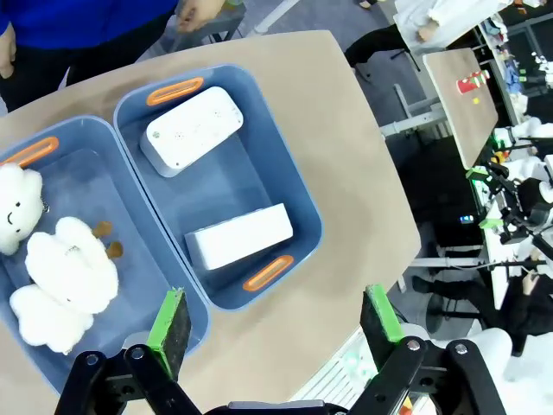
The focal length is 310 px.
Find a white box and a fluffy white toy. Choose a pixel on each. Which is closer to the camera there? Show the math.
White box: pixel (194, 127), depth ≈ 37.2 cm
Fluffy white toy: pixel (20, 185), depth ≈ 25.0 cm
Comparison: 25.0 < 37.2
Closer: fluffy white toy
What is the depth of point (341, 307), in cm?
51.3
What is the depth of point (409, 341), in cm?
9.7
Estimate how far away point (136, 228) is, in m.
0.37
